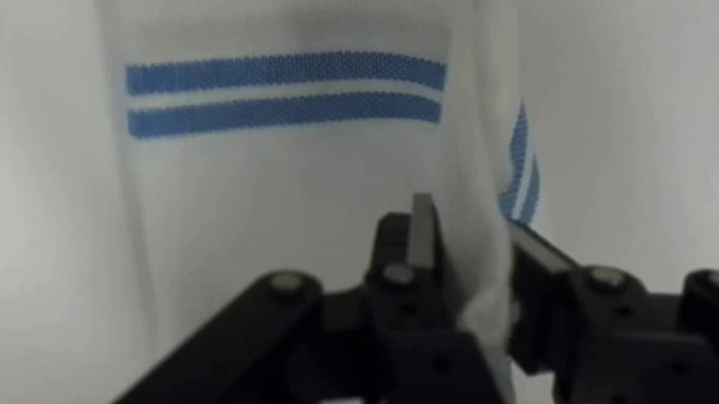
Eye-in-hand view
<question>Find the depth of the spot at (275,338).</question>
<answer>Its depth is about 11.1 centimetres.</answer>
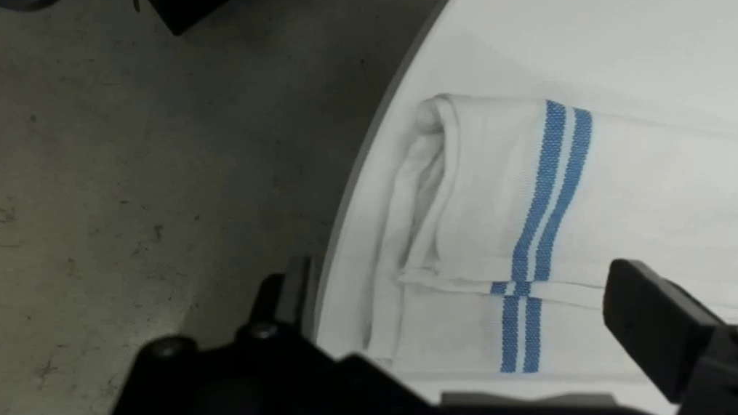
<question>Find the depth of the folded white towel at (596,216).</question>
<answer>Its depth is about 31.9 centimetres.</answer>
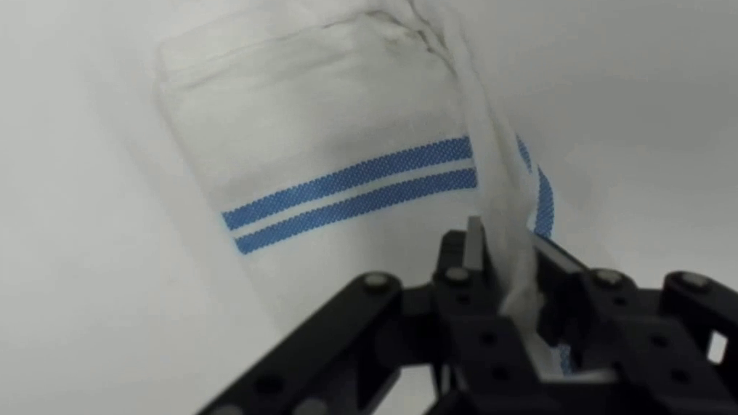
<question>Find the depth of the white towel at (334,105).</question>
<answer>Its depth is about 22.9 centimetres.</answer>
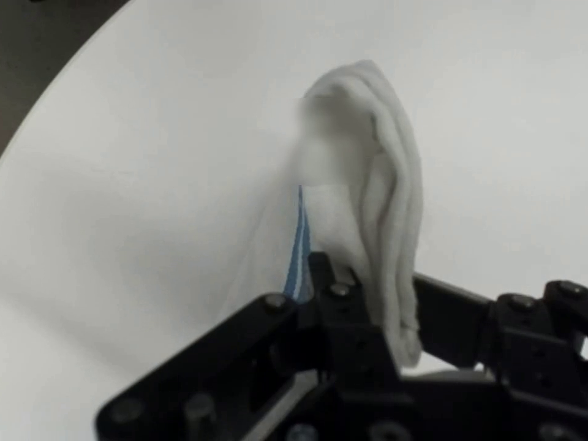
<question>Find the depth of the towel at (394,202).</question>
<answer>Its depth is about 14.1 centimetres.</answer>
